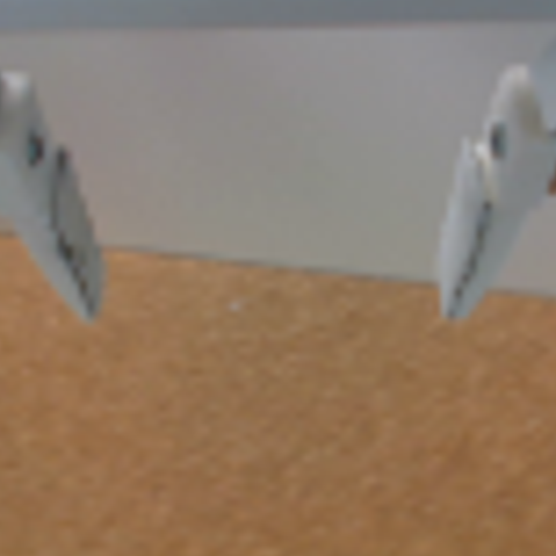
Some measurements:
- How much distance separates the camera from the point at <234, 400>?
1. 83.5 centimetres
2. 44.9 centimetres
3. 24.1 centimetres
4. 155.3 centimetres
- 2
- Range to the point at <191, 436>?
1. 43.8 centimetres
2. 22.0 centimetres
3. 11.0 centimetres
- 1
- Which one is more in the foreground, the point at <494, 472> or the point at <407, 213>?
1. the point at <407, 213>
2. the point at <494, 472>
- 2
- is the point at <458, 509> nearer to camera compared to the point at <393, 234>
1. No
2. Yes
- 2
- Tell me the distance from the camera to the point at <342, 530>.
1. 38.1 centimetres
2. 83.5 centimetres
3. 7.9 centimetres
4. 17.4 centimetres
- 1
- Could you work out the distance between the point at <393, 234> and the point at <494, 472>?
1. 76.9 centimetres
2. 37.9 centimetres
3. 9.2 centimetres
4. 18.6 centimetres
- 4
